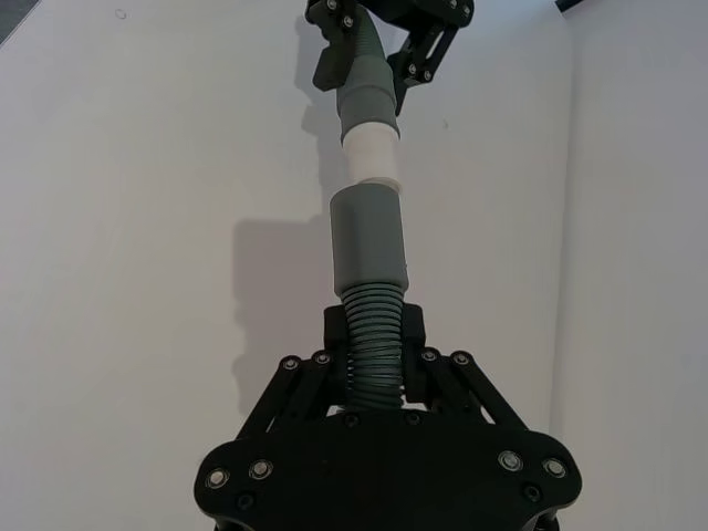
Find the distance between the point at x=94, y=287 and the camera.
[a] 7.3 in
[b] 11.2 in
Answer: a
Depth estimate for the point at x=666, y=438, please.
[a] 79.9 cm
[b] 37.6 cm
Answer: b
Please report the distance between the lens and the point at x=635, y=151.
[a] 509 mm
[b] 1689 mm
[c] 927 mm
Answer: a
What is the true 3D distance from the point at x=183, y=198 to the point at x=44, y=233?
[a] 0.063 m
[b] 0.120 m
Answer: a
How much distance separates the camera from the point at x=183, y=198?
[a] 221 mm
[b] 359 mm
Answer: a
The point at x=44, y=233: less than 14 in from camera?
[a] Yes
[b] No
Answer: a
